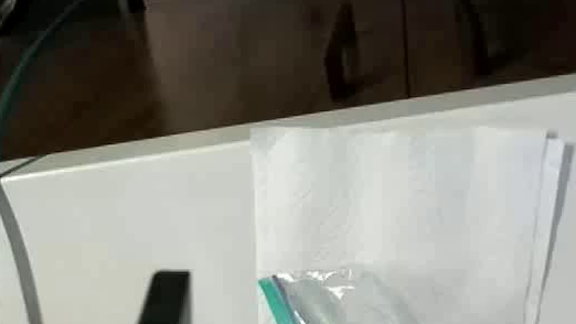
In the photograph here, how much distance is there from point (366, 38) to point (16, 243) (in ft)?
1.422

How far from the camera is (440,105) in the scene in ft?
1.603

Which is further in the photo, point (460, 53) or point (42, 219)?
point (460, 53)

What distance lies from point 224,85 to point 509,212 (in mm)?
350

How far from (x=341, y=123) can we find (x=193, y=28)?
659mm

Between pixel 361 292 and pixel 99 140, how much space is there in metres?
0.206

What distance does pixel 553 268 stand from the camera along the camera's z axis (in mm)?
513

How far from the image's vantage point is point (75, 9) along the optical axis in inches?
54.26

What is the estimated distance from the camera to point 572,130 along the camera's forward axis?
0.480 meters

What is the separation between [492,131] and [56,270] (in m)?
0.309

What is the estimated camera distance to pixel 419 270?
1.711ft

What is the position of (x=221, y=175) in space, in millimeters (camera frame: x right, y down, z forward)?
(-43, 9, 517)

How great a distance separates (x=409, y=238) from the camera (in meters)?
0.514

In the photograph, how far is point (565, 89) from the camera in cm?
47.6

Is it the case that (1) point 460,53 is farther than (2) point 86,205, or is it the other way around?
(1) point 460,53

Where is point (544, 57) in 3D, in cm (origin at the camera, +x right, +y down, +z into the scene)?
(20.0, -8.1, 65.1)

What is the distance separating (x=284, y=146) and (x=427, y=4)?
18.51 inches

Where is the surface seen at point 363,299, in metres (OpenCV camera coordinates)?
(0.049, 0.091, 0.531)

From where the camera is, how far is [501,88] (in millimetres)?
489

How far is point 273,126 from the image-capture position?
0.502m
